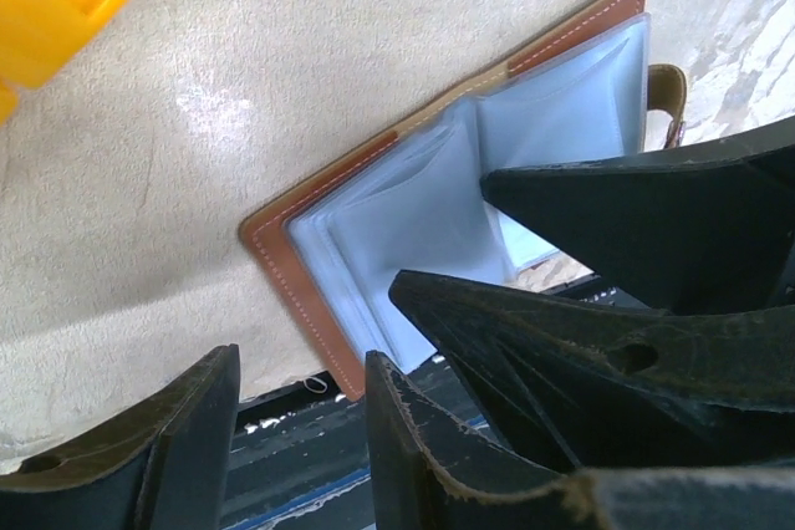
Please report the distance between the fingertips and the brown card holder at (618, 5). (in centimetres) Round it. Answer in a sentence. -> The gap between the jaw tips and the brown card holder at (618, 5) is about 16 cm.
Is the wallet at (388, 213) on the gripper's line, within 1.5 cm? -> nope
What advance is still needed to bring the fingertips level with the wallet at (388, 213) in centimetres? Round it. Answer in a sentence. -> In the pointing direction, the distance still to close between the jaws and the wallet at (388, 213) is 5 cm.
